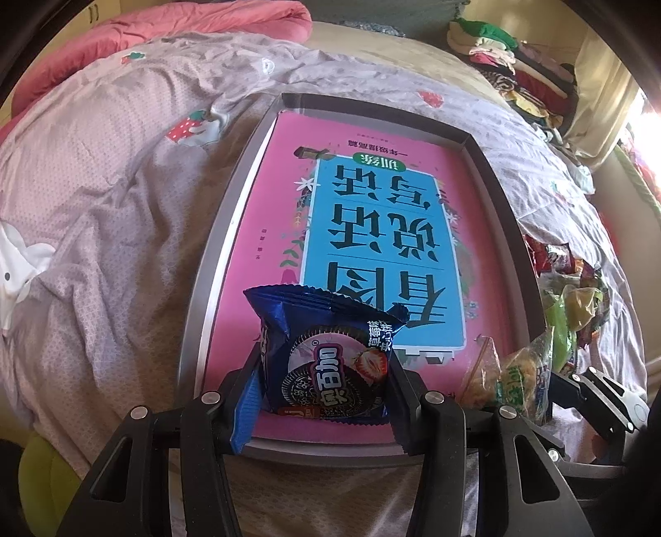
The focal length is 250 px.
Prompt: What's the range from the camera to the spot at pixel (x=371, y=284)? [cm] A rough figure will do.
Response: 16

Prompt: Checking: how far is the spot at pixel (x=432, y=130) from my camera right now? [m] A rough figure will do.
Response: 0.24

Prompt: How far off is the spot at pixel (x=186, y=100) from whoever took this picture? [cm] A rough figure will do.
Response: 23

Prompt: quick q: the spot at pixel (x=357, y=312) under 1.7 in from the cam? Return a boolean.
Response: False

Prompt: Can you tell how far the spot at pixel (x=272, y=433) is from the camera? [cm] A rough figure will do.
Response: 11

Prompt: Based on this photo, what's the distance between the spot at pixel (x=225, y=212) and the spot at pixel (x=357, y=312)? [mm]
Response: 109

